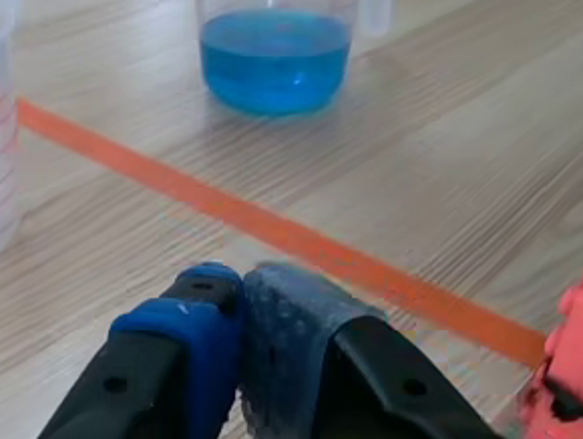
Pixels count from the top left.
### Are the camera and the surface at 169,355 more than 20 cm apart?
No.

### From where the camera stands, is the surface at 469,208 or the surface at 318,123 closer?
The surface at 469,208.

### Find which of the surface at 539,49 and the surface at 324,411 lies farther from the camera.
The surface at 539,49.

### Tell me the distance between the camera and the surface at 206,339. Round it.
11 cm.

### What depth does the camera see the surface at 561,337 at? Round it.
25 cm.

